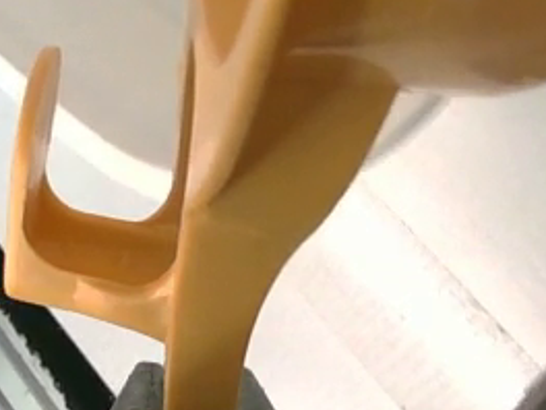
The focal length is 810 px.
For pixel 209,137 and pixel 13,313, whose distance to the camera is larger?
Pixel 13,313.

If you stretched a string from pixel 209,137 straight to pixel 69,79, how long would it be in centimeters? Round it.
About 15 cm.

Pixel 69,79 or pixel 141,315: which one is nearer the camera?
Pixel 141,315.

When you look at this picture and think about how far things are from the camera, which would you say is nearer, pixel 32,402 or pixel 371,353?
Pixel 371,353.

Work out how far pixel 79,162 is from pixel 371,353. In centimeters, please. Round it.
About 15 cm.

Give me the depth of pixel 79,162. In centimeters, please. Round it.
About 34 cm.

